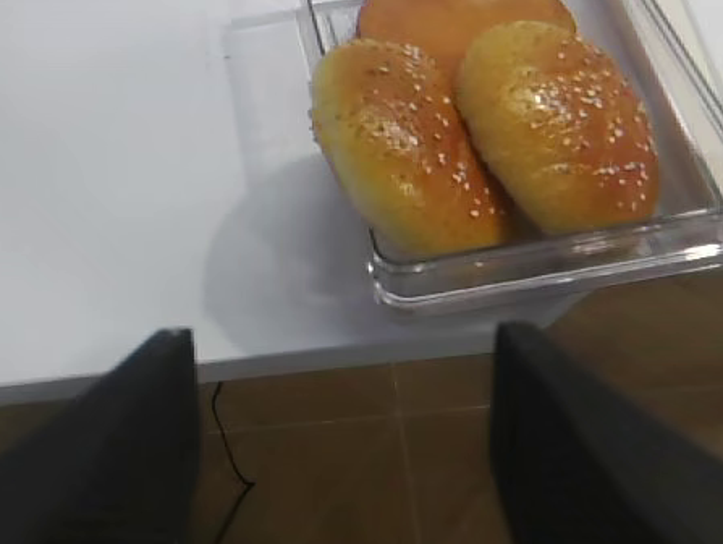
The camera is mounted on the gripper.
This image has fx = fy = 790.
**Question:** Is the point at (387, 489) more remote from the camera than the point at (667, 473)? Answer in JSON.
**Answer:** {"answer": true}

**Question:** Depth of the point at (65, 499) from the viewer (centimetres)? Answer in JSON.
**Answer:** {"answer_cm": 7.1}

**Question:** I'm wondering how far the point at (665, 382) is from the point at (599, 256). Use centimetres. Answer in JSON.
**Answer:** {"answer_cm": 95.9}

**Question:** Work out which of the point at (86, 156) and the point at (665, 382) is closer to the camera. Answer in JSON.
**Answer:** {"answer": "point at (86, 156)"}

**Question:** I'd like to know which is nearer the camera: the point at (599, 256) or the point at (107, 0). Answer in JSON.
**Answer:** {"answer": "point at (599, 256)"}

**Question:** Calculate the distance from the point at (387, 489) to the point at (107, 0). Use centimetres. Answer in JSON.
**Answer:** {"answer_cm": 81.5}

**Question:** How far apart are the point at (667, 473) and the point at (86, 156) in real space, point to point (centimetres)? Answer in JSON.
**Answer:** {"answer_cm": 29.9}

